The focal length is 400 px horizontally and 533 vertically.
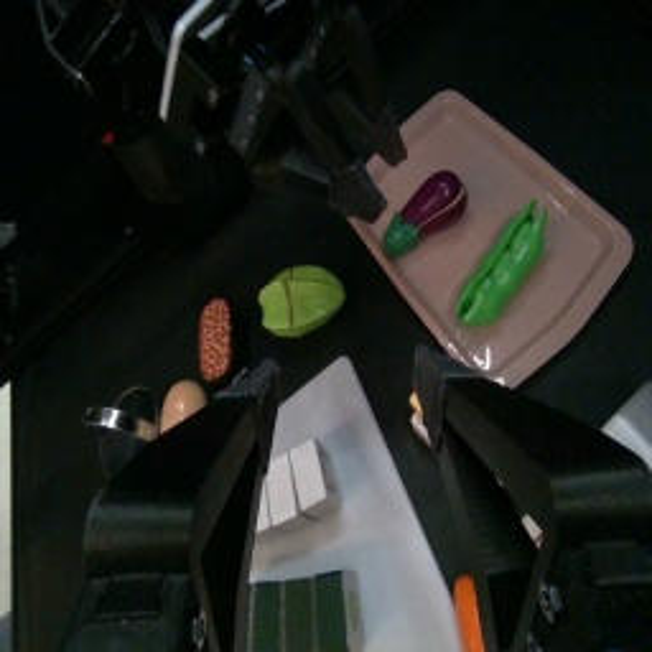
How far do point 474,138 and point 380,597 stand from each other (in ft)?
1.032

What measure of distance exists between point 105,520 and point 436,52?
48.5 centimetres

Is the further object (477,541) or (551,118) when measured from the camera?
(551,118)

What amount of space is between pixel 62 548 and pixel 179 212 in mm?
291

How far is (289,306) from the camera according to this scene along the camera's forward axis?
347 millimetres

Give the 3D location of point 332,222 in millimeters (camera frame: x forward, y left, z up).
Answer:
(409, -4, 77)

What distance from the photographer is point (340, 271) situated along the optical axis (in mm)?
382

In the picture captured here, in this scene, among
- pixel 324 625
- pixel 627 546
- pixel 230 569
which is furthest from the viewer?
pixel 324 625

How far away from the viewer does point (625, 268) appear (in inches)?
11.51

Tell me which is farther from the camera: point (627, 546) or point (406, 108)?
point (406, 108)

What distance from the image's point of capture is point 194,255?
461 millimetres

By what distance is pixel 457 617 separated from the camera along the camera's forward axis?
254 mm

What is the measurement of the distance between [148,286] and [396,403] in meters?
0.315

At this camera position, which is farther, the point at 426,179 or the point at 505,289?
the point at 426,179

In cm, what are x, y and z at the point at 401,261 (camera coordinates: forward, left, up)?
(36.1, -6.6, 4.3)

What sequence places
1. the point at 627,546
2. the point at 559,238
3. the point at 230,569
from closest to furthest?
the point at 627,546
the point at 230,569
the point at 559,238

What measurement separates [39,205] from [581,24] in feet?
2.327

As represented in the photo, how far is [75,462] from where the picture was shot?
0.410 metres

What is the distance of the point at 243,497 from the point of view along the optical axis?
0.373 ft

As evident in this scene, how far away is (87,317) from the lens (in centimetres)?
48.7

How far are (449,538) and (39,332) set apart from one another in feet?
1.657

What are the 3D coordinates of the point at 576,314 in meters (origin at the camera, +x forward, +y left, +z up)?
(0.292, -0.183, 0.005)

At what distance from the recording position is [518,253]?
305 mm
